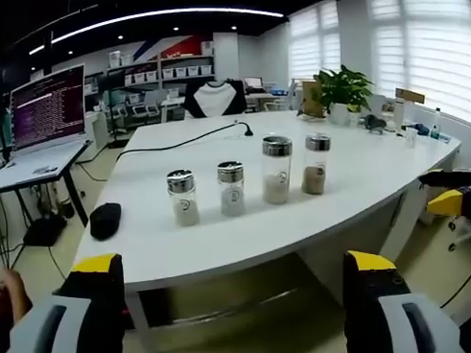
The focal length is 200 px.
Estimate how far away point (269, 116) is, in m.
1.32
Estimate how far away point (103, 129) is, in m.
3.42
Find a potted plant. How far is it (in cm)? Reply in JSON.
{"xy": [341, 92], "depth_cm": 100.9}
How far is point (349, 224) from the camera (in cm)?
33.0
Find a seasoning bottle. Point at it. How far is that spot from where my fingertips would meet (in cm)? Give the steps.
Where the fingertips would meet: at (231, 245), depth ≈ 12.4 cm
Seasoning bottle: at (180, 179), depth ≈ 30.5 cm
Forward = object depth − fingertip depth = 30.5 − 12.4 = 18.1 cm
Right of the fingertips ≈ -8.1 cm
Down from the fingertips ≈ -3.2 cm
Straight-line distance = √(forward² + right² + down²) = √(18.1² + (-8.1)² + (-3.2)²) = 20.1 cm
